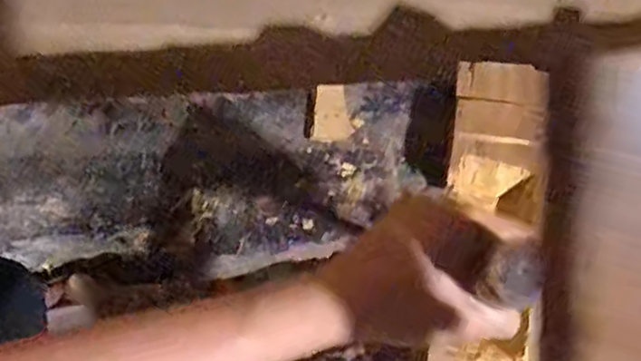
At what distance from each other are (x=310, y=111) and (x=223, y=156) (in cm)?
9.4

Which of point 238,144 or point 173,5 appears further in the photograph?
point 173,5

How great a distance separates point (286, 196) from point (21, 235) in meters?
0.246

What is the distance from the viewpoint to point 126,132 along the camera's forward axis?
0.626 metres

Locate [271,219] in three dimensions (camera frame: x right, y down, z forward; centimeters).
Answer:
(-4.5, 3.6, 60.0)

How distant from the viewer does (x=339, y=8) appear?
38.82 inches

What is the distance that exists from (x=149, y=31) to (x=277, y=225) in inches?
20.88

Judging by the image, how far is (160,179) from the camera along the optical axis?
612 millimetres

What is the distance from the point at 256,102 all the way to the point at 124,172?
143mm

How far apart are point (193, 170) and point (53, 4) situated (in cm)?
48.5

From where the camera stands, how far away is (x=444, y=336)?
1.095ft

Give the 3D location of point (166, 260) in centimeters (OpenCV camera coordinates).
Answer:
(-14.4, 7.5, 60.9)

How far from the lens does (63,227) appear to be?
1.980 ft

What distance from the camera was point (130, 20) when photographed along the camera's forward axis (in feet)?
3.233

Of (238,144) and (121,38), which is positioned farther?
(121,38)

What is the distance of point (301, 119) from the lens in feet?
2.063

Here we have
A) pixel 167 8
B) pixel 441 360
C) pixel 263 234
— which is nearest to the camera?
pixel 441 360

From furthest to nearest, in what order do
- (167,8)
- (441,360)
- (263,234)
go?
(167,8) → (263,234) → (441,360)

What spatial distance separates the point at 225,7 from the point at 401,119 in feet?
1.634

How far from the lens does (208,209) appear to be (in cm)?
60.6

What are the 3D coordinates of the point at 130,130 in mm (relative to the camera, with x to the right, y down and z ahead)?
(-182, -48, 626)

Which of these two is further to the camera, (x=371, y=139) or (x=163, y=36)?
(x=163, y=36)

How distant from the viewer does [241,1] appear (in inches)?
39.80
